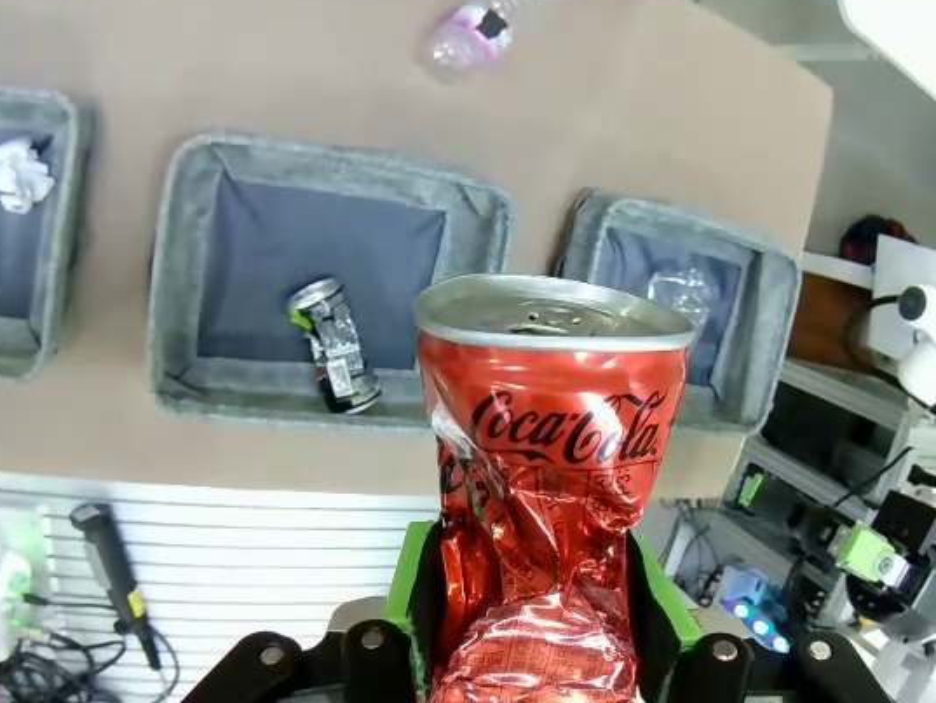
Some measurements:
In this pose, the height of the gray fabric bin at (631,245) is 7.4 centimetres.
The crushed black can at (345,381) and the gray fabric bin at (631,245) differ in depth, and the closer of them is the crushed black can.
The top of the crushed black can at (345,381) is 5.6 centimetres above the table.
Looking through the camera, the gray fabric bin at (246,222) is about 49.7 centimetres away.
